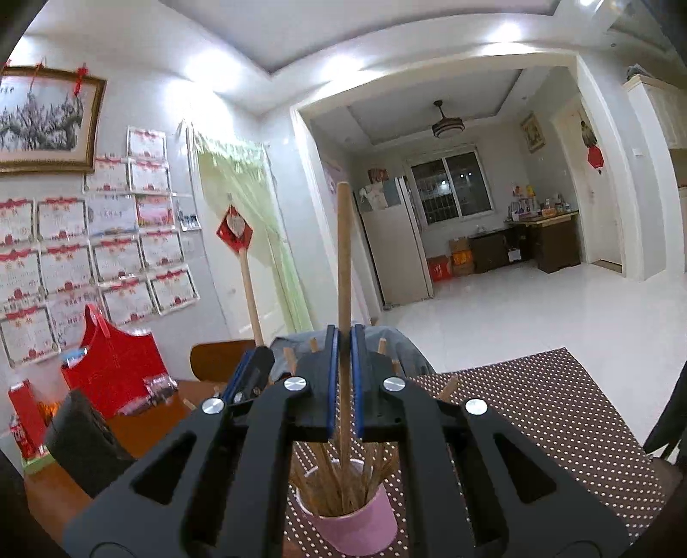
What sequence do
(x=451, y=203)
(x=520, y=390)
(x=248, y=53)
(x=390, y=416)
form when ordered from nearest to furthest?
(x=390, y=416), (x=520, y=390), (x=248, y=53), (x=451, y=203)

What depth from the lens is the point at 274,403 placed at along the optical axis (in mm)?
70

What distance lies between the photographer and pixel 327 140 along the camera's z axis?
306.2 centimetres

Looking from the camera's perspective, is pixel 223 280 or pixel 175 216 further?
pixel 223 280

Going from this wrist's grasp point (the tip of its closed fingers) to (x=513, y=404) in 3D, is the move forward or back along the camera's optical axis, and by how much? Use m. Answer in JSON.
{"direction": "forward", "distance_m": 0.195}

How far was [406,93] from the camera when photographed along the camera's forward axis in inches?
99.88

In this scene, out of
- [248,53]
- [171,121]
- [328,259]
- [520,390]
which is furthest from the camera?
[328,259]

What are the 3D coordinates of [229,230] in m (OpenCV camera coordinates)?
(-0.797, -0.276, 1.766)

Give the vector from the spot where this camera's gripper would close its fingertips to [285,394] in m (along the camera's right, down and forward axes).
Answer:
(-0.019, 0.002, -0.054)

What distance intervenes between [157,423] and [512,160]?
4.924 meters

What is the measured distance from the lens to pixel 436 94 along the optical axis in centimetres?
258.4

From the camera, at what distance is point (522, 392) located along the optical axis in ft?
1.122

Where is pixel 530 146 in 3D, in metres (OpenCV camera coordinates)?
(2.855, -1.870, 2.996)

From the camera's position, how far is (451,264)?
4087mm

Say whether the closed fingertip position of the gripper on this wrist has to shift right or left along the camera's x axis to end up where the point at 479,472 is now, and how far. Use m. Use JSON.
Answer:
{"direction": "right", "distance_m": 0.034}

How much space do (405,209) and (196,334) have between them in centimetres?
288.9

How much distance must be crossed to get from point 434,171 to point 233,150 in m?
3.353

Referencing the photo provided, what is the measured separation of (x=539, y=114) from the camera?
2.379 m

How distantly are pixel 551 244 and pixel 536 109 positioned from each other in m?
1.856

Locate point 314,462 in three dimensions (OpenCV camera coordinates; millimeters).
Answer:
(-44, 300, 335)

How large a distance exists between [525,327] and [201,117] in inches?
114.77

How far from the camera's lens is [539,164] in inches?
114.93

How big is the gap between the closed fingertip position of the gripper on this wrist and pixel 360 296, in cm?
258.3

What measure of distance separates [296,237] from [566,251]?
10.492 feet

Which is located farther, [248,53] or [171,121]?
[248,53]

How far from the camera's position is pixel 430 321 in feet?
8.647

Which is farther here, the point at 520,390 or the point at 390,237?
the point at 390,237
